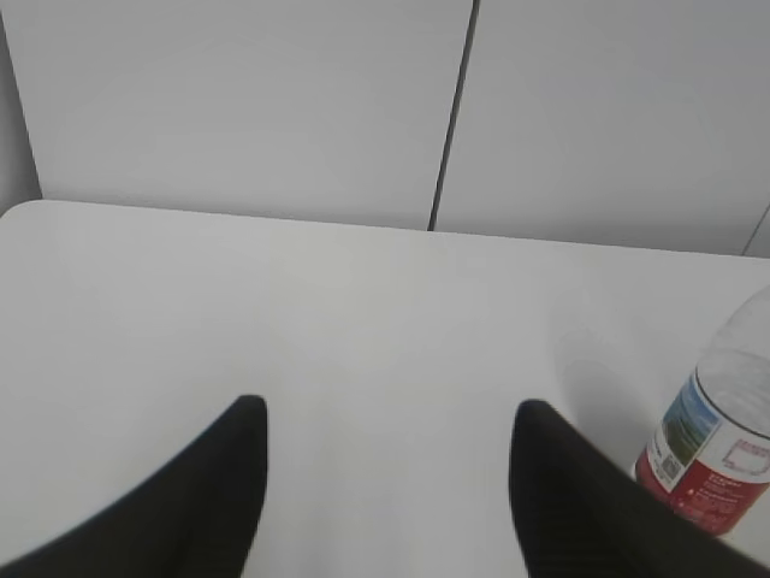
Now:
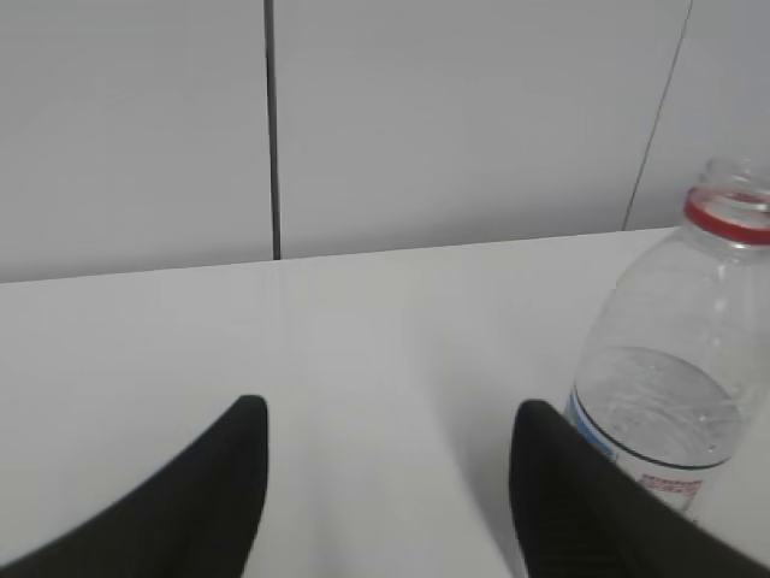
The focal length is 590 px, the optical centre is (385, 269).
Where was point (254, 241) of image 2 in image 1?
[413, 211]
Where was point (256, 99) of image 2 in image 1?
[444, 97]
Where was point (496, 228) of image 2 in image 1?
[622, 234]
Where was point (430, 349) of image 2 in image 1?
[555, 329]
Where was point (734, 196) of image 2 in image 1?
out of view
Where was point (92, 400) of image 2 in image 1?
[296, 316]
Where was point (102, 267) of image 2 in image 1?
[292, 213]
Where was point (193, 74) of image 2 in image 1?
[400, 70]
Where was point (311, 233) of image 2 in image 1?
[460, 212]
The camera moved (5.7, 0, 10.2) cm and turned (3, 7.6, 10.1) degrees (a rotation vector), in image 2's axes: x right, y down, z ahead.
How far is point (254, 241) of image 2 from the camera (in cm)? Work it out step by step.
In image 1: (413, 211)
Lens distortion: small
With the camera's turn undone = (413, 211) rotated by (-3, -7.6, -10.1) degrees = (327, 245)
Disparity in x = 327 - 254 = 73 px
Pixels from centre = 327 - 385 = -58 px
Depth = (focal length * move right - pixels from centre * move ahead) / disparity = (590 * 5.7 - (-58) * 10.2) / 73 = (3363 - (-591.6)) / 73 = 3954.6 / 73 = 54.2 cm
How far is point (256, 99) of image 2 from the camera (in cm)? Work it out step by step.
In image 1: (444, 97)
Lens distortion: small
With the camera's turn undone = (444, 97) rotated by (-3, -7.6, -10.1) degrees = (338, 129)
Disparity in x = 338 - 256 = 82 px
Pixels from centre = 338 - 385 = -47 px
Depth = (focal length * move right - pixels from centre * move ahead) / disparity = (590 * 5.7 - (-47) * 10.2) / 82 = (3363 - (-479.4)) / 82 = 3842.4 / 82 = 46.9 cm
